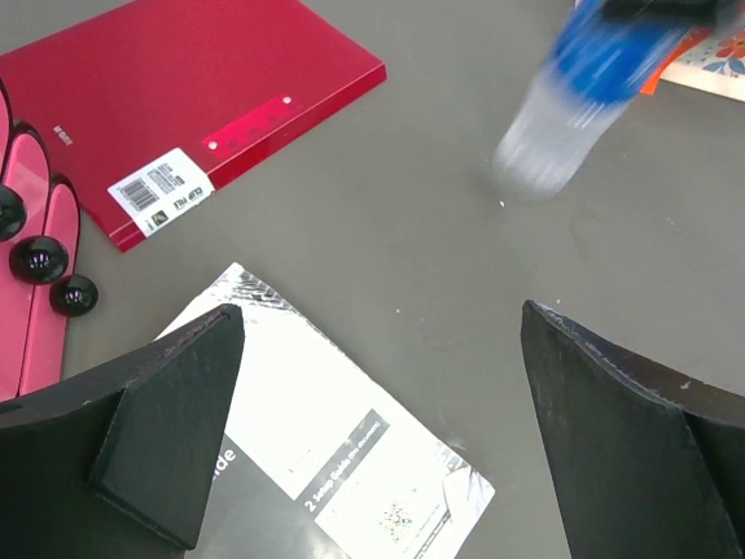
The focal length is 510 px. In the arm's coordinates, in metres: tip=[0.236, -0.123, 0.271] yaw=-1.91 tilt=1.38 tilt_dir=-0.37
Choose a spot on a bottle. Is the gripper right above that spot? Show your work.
Bottle: at (599, 65)
Where the gripper would land: (327, 438)
Offset right in the picture ≈ 0.133 m
Offset up in the picture ≈ 0.176 m
Picture right, in the arm's axes = (cos(yaw), sin(yaw)) = (cos(-1.91), sin(-1.91)) = (-0.333, -0.943)
Picture up, in the arm's axes = (-sin(yaw), cos(yaw)) = (0.943, -0.333)
Move = offset right × picture right + offset up × picture up = 0.133 × (-0.333, -0.943) + 0.176 × (0.943, -0.333) = (0.122, -0.184) m
Target = tip + move = (0.236, -0.123) + (0.122, -0.184) = (0.358, -0.307) m
Distance to move = √(0.122² + (-0.184)²) = 0.221 m
Lined up (within 0.02 m)? 0.221 ≥ 0.02, so no
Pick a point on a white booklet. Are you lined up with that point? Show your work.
White booklet: at (328, 471)
Where the gripper would land: (327, 438)
Offset right in the picture ≈ 0.001 m
Offset up in the picture ≈ -0.022 m
Picture right, in the arm's axes = (cos(yaw), sin(yaw)) = (cos(-1.91), sin(-1.91)) = (-0.333, -0.943)
Picture up, in the arm's axes = (-sin(yaw), cos(yaw)) = (0.943, -0.333)
Move = offset right × picture right + offset up × picture up = 0.001 × (-0.333, -0.943) + (-0.022) × (0.943, -0.333) = (-0.021, 0.006) m
Target = tip + move = (0.236, -0.123) + (-0.021, 0.006) = (0.215, -0.117) m
Distance to move = √((-0.021)² + 0.006²) = 0.022 m
Lined up (within 0.02 m)? 0.022 ≥ 0.02, so no
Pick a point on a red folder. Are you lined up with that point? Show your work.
Red folder: at (165, 95)
Where the gripper would land: (327, 438)
Offset right in the picture ≈ -0.170 m
Offset up in the picture ≈ 0.299 m
Picture right, in the arm's axes = (cos(yaw), sin(yaw)) = (cos(-1.91), sin(-1.91)) = (-0.333, -0.943)
Picture up, in the arm's axes = (-sin(yaw), cos(yaw)) = (0.943, -0.333)
Move = offset right × picture right + offset up × picture up = -0.170 × (-0.333, -0.943) + 0.299 × (0.943, -0.333) = (0.339, 0.061) m
Target = tip + move = (0.236, -0.123) + (0.339, 0.061) = (0.575, -0.062) m
Distance to move = √(0.339² + 0.061²) = 0.344 m
Lined up (within 0.02 m)? 0.344 ≥ 0.02, so no
